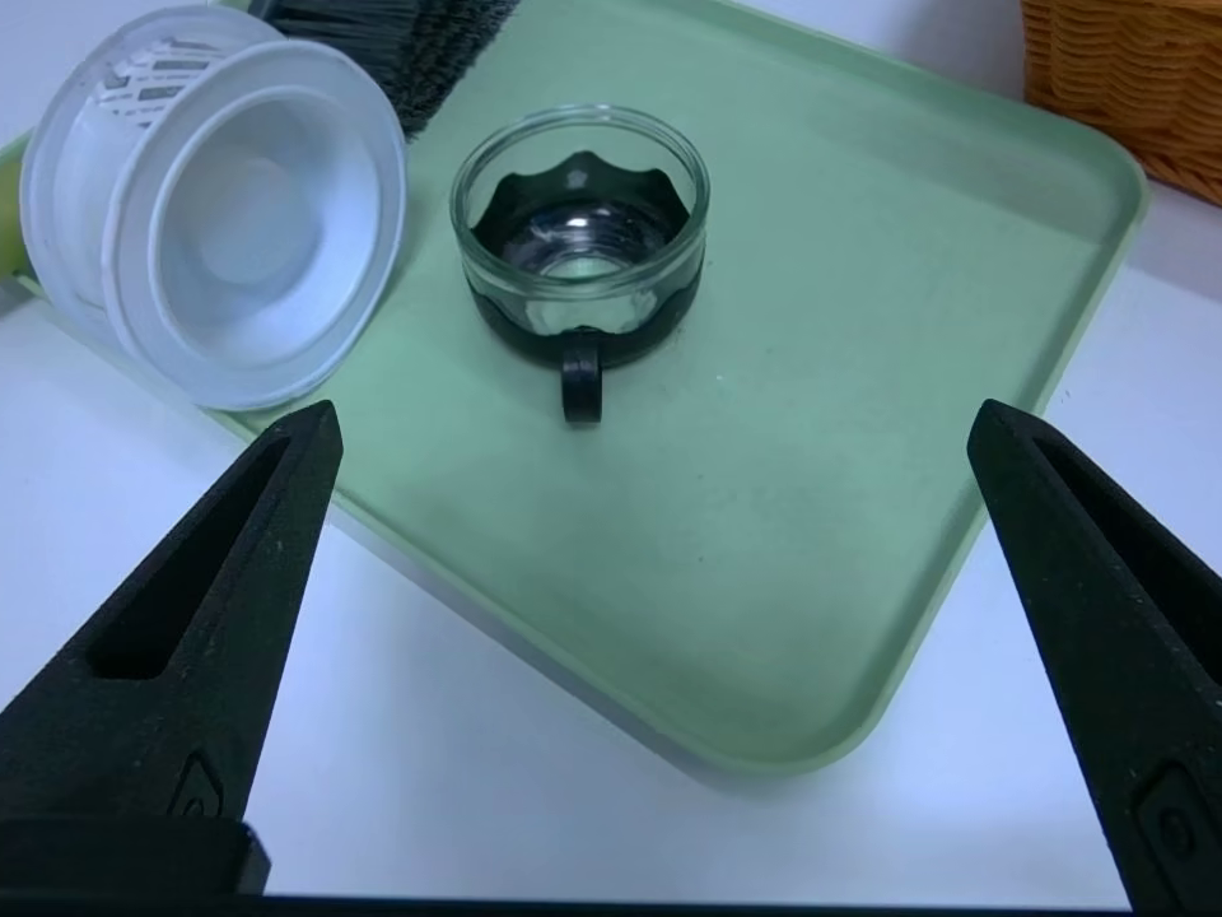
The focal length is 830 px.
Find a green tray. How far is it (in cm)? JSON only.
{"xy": [712, 545], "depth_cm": 24.1}
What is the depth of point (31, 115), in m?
0.360
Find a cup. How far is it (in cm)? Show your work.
Pixel: (582, 189)
Endpoints: (487, 326), (695, 152)
Span in pixels = sqrt((695 - 487)^2 + (326 - 152)^2) = 271 px
Actual span ≈ 8.2 cm
Depth = focal length * actual span / span in pixels = 830 * 8.2 / 271 = 25.1 cm
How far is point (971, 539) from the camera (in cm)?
23.4
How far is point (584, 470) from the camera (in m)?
0.256
